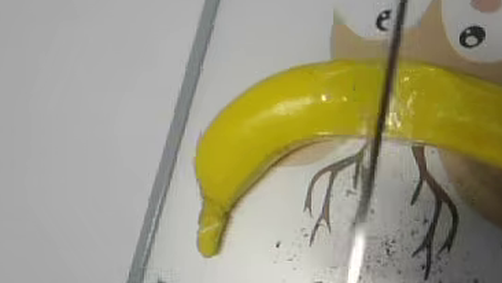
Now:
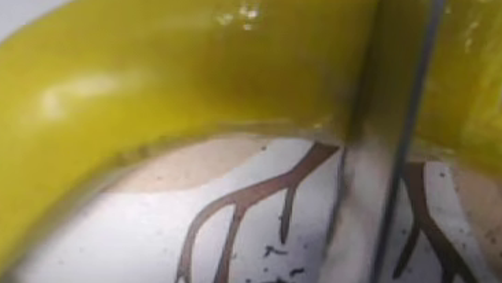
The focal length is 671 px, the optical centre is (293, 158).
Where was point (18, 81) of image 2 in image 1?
[238, 117]
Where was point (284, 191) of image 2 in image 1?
[354, 164]
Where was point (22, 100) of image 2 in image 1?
[239, 124]
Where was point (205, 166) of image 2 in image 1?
[317, 153]
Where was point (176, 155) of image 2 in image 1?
[303, 149]
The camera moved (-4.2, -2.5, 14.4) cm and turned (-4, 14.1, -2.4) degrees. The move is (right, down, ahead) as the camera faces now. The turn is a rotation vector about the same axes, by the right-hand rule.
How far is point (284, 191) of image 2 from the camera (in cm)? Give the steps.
Match in image 1: (354, 164)
Lens distortion: small
Without the rotation = (354, 164) rotated by (4, -14.1, 2.4) degrees = (188, 116)
Parallax in x = 188 - 284 = -96 px
Pixels from centre = 188 - 293 = -105 px
Depth = (focal length × move right - pixels from centre × move ahead) / parallax = (671 × (-4.2) - (-105) × 14.4) / (-96) = (-2818.2 - (-1512)) / (-96) = -1306.2 / (-96) = 13.6 cm
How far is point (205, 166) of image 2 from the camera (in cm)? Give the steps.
Match in image 1: (317, 153)
Lens distortion: small
Without the rotation = (317, 153) rotated by (4, -14.1, 2.4) degrees = (151, 103)
Parallax in y = 103 - 166 = -63 px
Pixels from centre = 103 - 158 = -55 px
Depth = (focal length × move down - pixels from centre × move ahead) / parallax = (671 × (-2.5) - (-55) × 14.4) / (-63) = (-1677.5 - (-792)) / (-63) = -885.5 / (-63) = 14.1 cm
